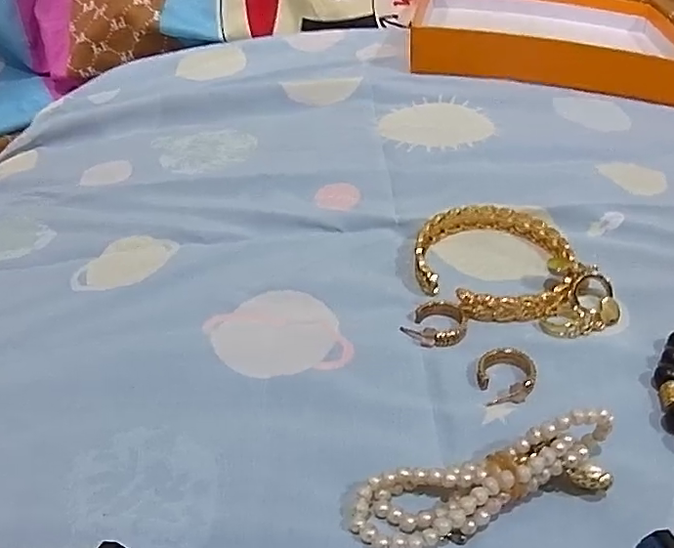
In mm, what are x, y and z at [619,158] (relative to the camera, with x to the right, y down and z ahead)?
(139, -62, 274)

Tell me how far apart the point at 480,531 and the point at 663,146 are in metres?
0.248

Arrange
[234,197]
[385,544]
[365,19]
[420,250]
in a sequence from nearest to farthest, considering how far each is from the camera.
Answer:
[385,544]
[420,250]
[234,197]
[365,19]

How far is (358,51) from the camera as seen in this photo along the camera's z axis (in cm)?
41.2

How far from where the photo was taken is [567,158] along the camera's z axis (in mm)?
274

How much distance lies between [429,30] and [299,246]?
0.199 m

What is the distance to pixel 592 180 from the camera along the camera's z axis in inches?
10.09

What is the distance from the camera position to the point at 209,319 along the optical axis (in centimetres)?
20.1

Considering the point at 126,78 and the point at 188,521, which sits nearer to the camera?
the point at 188,521

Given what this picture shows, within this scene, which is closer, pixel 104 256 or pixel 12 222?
pixel 104 256

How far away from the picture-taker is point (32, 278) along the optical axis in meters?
0.233

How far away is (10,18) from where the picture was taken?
1.682 feet

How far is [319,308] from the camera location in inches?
7.89

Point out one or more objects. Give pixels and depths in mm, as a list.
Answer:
- blue sheet [187, 337]: 195 mm

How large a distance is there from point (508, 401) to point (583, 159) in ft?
0.528

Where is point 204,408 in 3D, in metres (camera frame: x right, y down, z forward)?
(-0.039, 0.039, 0.170)

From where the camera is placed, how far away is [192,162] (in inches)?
11.64

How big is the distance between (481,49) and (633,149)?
0.120m
